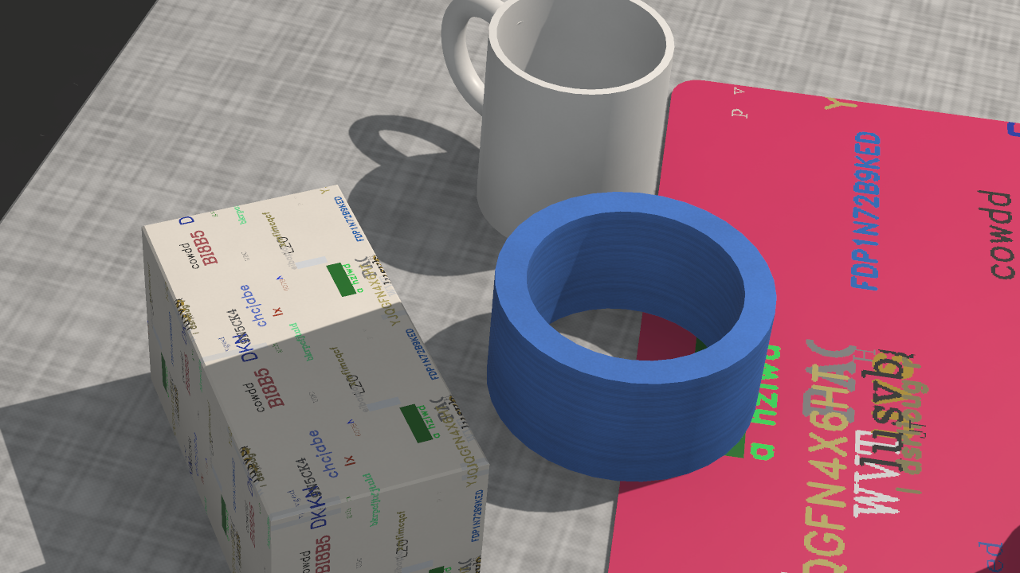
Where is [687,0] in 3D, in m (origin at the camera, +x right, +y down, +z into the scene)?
(0.079, -0.127, 0.971)

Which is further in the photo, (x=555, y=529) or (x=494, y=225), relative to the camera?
(x=494, y=225)

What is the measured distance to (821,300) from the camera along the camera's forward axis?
828 mm

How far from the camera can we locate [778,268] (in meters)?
0.840

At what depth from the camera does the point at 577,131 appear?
800 mm

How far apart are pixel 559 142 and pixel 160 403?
17.3 centimetres

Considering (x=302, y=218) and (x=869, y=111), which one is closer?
(x=302, y=218)

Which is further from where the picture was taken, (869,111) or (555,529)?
(869,111)

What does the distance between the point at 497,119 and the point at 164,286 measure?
0.162 metres

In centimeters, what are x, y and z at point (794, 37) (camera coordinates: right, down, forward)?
(12.5, -10.9, 95.6)

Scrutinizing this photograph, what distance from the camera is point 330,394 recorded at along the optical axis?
67.6cm

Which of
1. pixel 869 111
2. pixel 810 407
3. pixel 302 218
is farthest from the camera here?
pixel 869 111

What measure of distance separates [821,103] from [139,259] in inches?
11.56

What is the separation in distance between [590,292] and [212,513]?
171 mm

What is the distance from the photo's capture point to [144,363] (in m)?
0.783

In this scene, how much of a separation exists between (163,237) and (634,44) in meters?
0.216

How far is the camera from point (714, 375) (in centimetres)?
72.8

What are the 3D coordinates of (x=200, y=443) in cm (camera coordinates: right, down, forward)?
(-10.1, 5.1, 71.5)

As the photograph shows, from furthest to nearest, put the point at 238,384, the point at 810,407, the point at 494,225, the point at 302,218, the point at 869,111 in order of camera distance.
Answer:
the point at 869,111 → the point at 494,225 → the point at 810,407 → the point at 302,218 → the point at 238,384

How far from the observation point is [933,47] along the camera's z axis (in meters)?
0.958

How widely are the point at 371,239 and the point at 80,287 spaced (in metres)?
0.112

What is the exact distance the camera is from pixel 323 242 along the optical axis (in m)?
0.727

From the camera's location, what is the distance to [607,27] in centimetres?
84.6
